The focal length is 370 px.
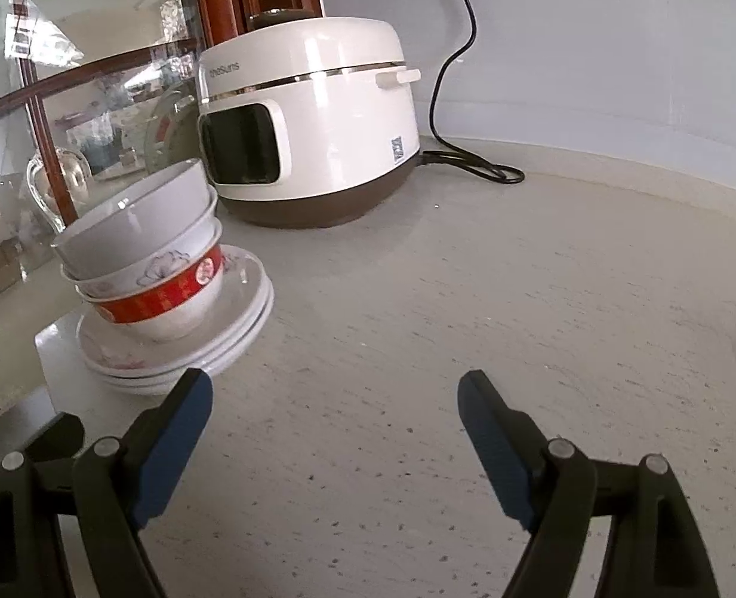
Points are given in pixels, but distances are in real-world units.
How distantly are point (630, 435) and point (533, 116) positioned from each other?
42.4 centimetres

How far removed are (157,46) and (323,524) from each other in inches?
25.37

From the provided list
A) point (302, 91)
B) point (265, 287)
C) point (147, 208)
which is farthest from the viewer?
point (302, 91)

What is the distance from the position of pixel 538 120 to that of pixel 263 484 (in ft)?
1.667

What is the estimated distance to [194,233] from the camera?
17.5cm

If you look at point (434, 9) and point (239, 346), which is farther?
point (434, 9)

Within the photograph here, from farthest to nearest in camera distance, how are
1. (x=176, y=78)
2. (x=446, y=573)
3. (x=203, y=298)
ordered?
(x=176, y=78), (x=203, y=298), (x=446, y=573)

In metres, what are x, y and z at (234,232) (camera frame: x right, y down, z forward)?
(-0.156, -0.077, 0.408)

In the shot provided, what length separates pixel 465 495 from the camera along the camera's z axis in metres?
0.150

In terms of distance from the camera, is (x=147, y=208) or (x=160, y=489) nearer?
(x=160, y=489)

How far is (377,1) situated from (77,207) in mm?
547

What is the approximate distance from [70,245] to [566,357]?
0.293 metres

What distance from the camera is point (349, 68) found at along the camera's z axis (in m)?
0.288

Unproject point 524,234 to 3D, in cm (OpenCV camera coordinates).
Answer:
(15.4, -6.1, 33.4)

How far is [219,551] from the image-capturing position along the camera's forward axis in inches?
5.18

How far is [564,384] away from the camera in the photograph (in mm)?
193

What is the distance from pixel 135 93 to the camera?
42.2cm

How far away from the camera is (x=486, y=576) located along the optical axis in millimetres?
116

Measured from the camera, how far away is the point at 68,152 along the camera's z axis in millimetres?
363

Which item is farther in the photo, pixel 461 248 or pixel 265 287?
pixel 461 248

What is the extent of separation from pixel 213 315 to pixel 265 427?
7.5 cm

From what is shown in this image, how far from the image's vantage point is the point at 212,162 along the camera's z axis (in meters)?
0.346

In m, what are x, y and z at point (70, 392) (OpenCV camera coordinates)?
(-0.231, 0.079, 0.213)
